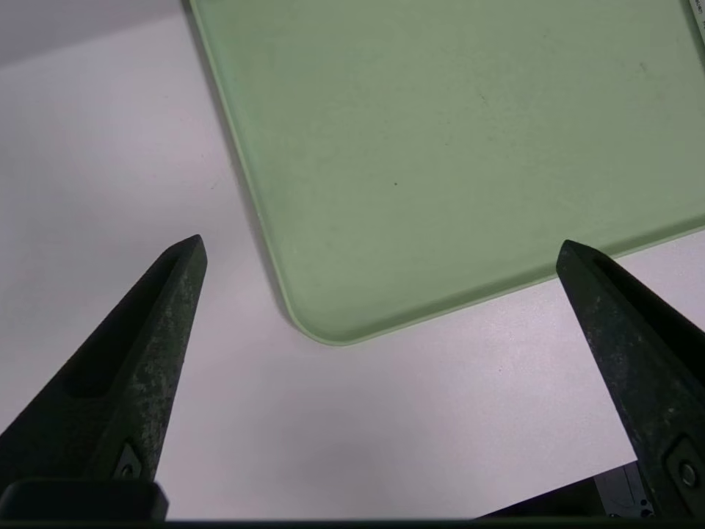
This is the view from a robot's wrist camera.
The spot at (25, 31) appears at a camera distance of 28.1 cm.
The camera is separated from the spot at (117, 175) by 28.8 cm.
Looking through the camera, the spot at (259, 447) is about 30.0 cm away.
From the viewpoint of this photo, the spot at (502, 99) is 30.7 cm away.
The spot at (362, 470) sits 30.7 cm from the camera.
The camera sees the spot at (440, 47) at a depth of 30.2 cm.
The spot at (531, 110) appears at a camera distance of 30.9 cm.
